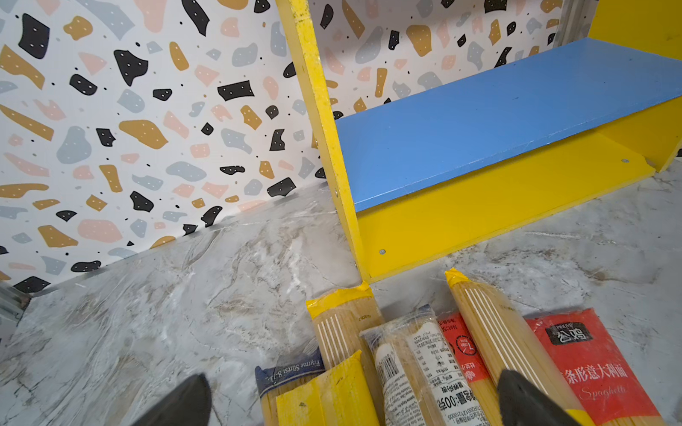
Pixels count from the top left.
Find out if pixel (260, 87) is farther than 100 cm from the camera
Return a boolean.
False
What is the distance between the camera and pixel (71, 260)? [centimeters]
Estimated at 56.9 cm.
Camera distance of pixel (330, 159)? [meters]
Maybe 0.287 m.
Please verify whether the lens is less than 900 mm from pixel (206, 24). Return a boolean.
True
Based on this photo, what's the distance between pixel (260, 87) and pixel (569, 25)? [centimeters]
Looks like 64.2 cm.
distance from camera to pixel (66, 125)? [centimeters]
Its depth is about 45.5 cm.
